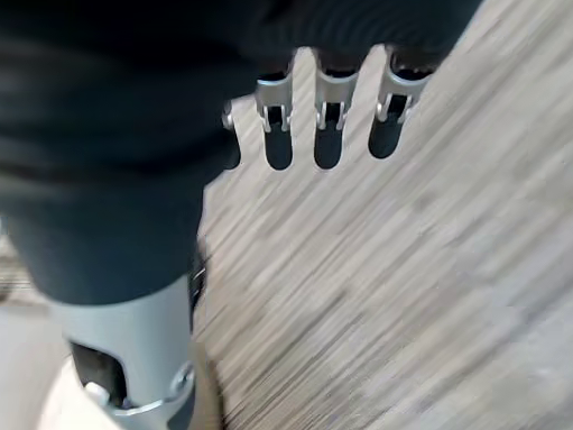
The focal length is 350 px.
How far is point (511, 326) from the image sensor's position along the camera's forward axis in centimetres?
56.5

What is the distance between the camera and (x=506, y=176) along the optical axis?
664 mm

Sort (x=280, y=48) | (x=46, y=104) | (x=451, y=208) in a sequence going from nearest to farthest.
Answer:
(x=46, y=104) → (x=280, y=48) → (x=451, y=208)

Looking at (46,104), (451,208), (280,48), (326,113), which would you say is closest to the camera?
(46,104)

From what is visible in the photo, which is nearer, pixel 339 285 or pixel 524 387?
pixel 524 387

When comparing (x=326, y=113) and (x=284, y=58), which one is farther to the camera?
(x=326, y=113)

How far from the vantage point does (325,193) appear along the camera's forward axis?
951mm

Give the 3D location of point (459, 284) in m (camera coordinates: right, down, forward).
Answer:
(0.301, 0.123, 0.640)

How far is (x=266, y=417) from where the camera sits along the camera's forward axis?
79.4 cm

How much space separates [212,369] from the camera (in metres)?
0.974

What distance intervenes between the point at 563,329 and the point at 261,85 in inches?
23.65

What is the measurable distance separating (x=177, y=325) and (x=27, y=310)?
179.8 cm

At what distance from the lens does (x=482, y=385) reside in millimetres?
557

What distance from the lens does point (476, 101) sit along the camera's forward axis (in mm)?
764

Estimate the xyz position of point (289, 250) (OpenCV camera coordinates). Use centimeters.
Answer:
(0.9, 9.8, 95.6)

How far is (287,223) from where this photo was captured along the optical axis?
1.003 meters

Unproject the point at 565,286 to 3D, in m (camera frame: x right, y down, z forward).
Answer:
(0.405, 0.106, 0.541)

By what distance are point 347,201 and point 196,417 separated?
2.111 feet

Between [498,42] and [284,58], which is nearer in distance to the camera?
[284,58]

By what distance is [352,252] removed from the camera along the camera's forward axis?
0.817m

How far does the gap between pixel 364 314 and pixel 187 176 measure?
73.5 cm

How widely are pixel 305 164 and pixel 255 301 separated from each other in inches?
16.67

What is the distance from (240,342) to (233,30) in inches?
38.21
